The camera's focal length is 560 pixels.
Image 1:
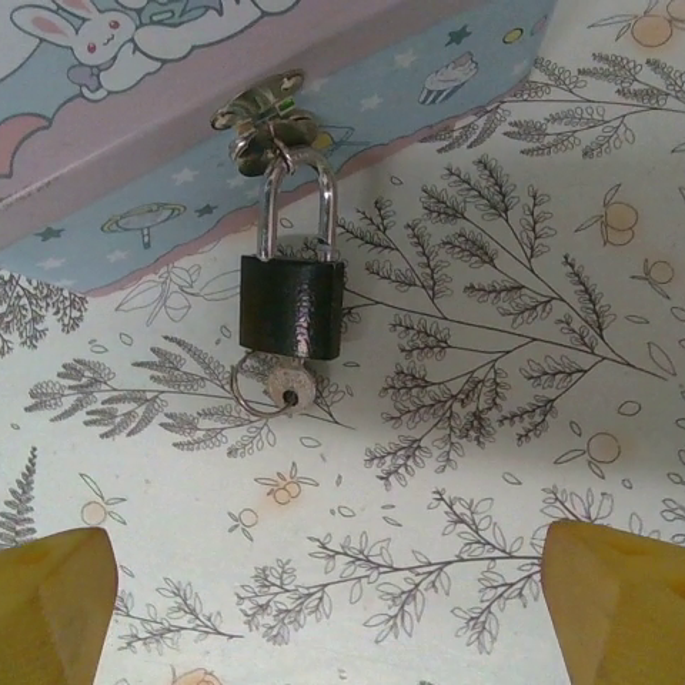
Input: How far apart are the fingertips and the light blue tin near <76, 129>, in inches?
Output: Around 3.8 inches
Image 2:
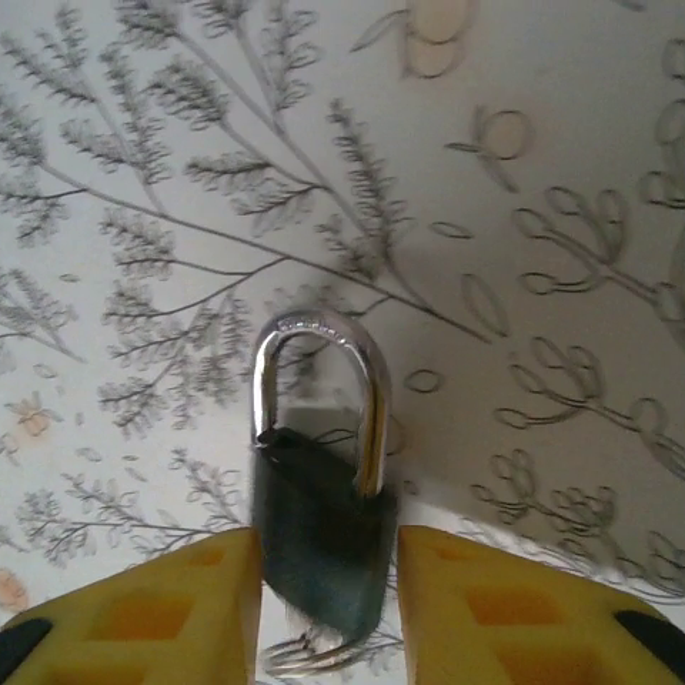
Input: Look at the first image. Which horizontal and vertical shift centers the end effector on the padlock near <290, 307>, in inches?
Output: 0.4 inches left, 0.5 inches up
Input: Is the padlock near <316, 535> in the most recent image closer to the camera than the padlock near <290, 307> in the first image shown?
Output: Yes
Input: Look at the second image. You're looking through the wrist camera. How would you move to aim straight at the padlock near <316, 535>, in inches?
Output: 0.1 inches left, 0.1 inches up
